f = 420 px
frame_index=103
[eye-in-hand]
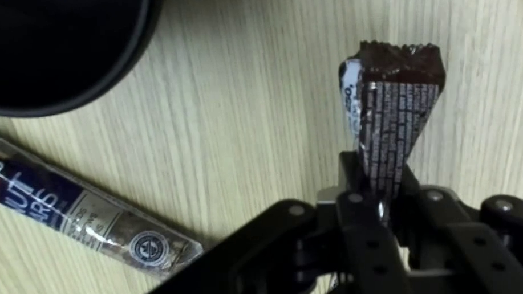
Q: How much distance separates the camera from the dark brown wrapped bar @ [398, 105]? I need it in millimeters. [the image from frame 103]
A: 127 millimetres
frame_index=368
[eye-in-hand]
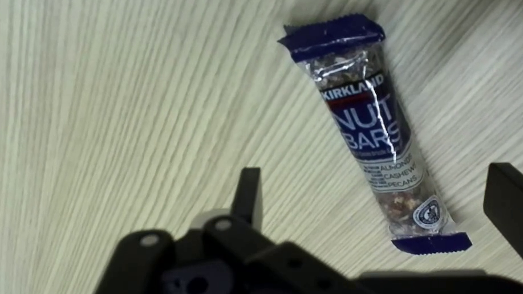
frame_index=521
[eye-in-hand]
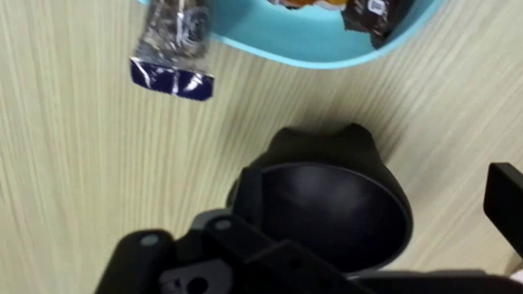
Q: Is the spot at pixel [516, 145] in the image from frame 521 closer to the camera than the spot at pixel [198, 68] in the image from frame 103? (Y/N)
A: N
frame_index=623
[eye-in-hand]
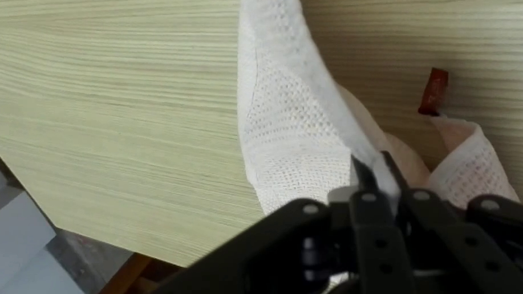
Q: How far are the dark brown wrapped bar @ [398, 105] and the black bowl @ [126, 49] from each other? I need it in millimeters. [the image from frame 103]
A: 88 millimetres
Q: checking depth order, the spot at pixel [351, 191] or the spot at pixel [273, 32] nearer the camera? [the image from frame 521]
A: the spot at pixel [273, 32]
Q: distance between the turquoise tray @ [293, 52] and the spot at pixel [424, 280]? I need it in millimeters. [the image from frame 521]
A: 164 millimetres
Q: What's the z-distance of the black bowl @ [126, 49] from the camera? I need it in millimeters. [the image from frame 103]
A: 137 millimetres
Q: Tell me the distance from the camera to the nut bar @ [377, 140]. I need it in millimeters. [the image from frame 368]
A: 196 millimetres
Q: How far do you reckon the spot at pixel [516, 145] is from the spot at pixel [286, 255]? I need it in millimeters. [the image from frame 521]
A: 244 millimetres
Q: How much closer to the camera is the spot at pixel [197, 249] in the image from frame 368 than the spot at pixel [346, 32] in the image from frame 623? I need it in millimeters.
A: 131 millimetres
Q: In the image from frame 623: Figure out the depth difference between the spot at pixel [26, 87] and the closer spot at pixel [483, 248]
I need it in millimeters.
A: 387 millimetres
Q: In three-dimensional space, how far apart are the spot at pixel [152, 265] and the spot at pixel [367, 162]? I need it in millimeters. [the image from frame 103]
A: 152 millimetres
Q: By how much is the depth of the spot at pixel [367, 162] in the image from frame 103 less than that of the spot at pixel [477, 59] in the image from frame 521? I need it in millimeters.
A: 97 millimetres
